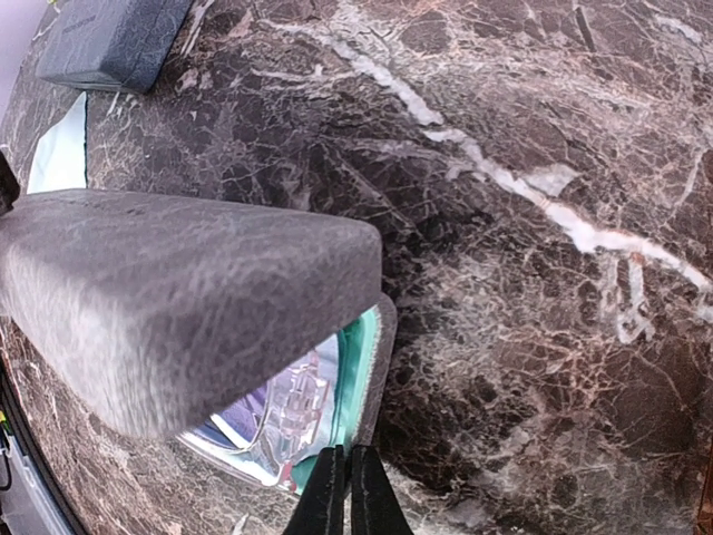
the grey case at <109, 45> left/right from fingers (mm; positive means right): -111
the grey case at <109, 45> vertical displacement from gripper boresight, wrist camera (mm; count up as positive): 123
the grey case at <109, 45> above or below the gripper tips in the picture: above
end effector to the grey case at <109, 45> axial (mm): 102
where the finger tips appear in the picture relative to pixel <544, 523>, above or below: above
